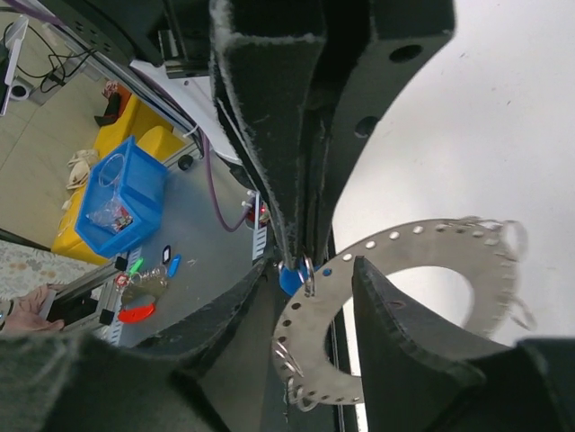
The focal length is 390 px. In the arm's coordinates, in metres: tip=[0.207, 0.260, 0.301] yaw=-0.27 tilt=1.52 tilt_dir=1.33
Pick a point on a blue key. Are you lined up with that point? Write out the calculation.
Blue key: pixel (289, 279)
Spot straight below the gripper: (496, 397)
Offset right in the image ≈ -0.025 m
Offset up in the image ≈ 0.010 m
Image right, in the arm's axes = (cos(yaw), sin(yaw)) = (cos(-0.27), sin(-0.27)) = (0.964, -0.267)
Image up, in the arm's axes = (-sin(yaw), cos(yaw)) = (0.267, 0.964)
Move = offset right * image right + offset up * image up = -0.025 * (0.964, -0.267) + 0.010 * (0.267, 0.964) = (-0.021, 0.016) m
Goal = tip + move = (0.207, 0.260) + (-0.021, 0.016) = (0.186, 0.276) m
Distance to move = sqrt((-0.021)^2 + 0.016^2) = 0.026 m
Lined up (within 0.02 m)? 0.026 >= 0.02, so no
